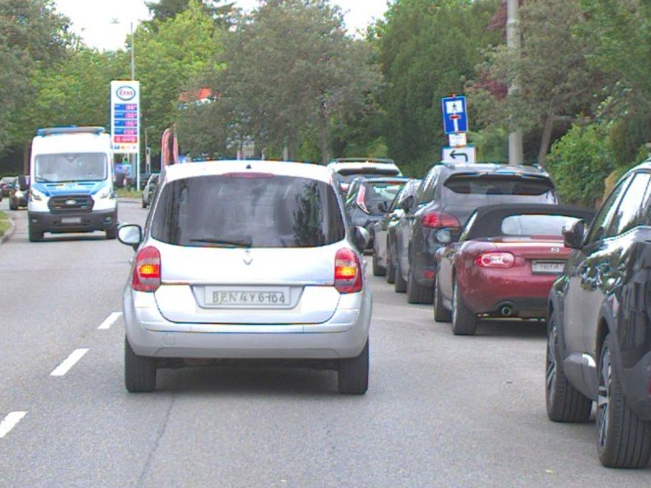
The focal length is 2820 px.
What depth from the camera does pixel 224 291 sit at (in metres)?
18.0

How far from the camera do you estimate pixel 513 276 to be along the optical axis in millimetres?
25713

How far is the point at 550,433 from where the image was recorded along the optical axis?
16.7m

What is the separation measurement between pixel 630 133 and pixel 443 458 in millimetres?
49058

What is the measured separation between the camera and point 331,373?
18.8 metres

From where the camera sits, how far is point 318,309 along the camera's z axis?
18010 millimetres

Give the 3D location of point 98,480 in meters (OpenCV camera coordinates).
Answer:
(-1.11, 1.15, 13.81)

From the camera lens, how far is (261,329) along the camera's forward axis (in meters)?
17.9

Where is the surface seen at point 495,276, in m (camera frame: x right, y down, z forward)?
(1.56, 0.29, 25.96)

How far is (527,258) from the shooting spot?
25611mm

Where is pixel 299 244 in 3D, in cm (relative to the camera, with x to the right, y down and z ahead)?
(-16, 1, 1810)

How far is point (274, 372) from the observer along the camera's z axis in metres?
18.7

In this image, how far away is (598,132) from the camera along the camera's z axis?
6406cm

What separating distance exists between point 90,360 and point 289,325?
15.8ft
